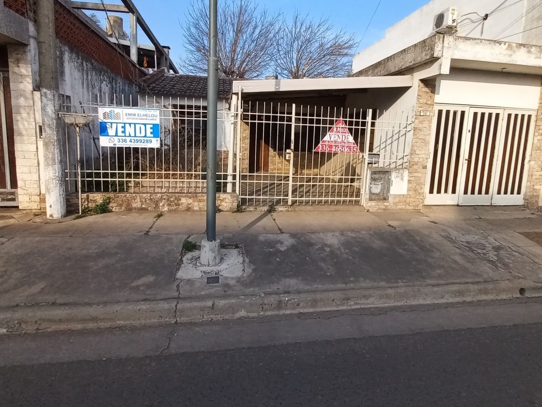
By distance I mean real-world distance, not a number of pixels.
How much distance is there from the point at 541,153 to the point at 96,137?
36.4 feet

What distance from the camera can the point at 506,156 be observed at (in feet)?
25.6

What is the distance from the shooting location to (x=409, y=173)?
23.7 ft

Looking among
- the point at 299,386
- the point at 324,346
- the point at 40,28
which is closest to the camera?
the point at 299,386

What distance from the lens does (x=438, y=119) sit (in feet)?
23.9

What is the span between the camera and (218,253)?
441cm

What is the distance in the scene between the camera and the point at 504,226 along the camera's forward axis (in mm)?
6699

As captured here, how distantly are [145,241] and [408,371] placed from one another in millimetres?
3834

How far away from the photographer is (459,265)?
15.8 feet

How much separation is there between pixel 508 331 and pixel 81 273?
15.4 feet

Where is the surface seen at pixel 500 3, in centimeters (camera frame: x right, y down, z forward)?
(639, -558, 895)

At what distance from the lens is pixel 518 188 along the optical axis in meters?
8.05

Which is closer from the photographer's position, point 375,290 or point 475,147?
point 375,290

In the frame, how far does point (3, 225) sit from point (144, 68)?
44.0 ft

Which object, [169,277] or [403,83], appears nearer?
[169,277]

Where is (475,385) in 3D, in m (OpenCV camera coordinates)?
(1.55, 1.37, 2.67)

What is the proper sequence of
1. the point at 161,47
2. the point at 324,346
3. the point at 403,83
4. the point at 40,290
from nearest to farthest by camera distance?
the point at 324,346, the point at 40,290, the point at 403,83, the point at 161,47

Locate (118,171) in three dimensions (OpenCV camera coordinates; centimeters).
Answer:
(-298, -65, 648)

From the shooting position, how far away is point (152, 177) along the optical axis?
7576 mm

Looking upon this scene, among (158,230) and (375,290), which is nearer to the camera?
(375,290)

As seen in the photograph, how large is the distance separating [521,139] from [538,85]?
125 cm

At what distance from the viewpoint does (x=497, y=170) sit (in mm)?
7838

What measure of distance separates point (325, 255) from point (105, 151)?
24.4ft
